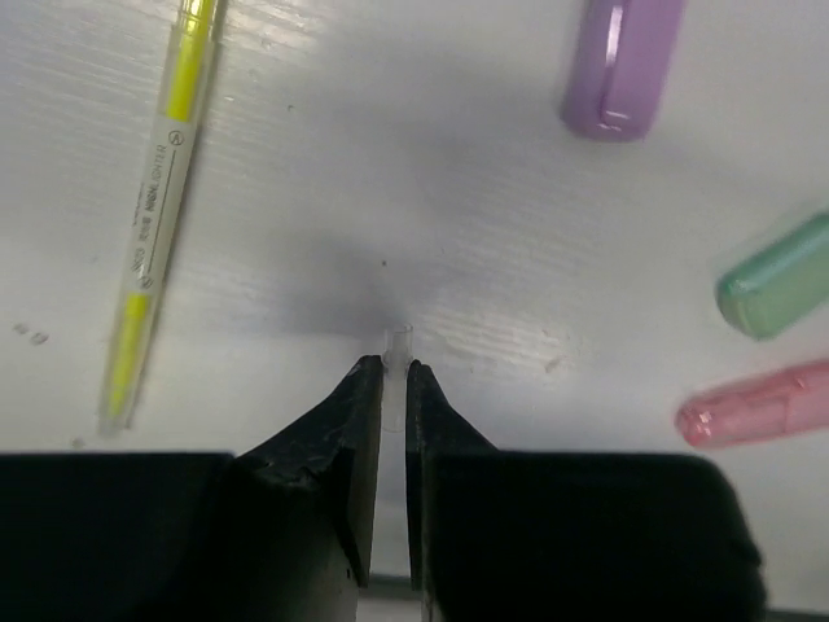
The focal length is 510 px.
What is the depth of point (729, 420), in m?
0.188
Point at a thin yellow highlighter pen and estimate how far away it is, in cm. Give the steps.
Position in the image: (191, 51)
Opposite edges: (135, 212), (175, 220)
Size in the image = sqrt((175 - 135)**2 + (220 - 212)**2) = 41 px
Real size ~ 1.0 cm
Depth = focal length * real size / size in the image = 510 * 1.0 / 41 = 12.4 cm
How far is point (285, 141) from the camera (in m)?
0.135
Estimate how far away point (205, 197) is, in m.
0.138
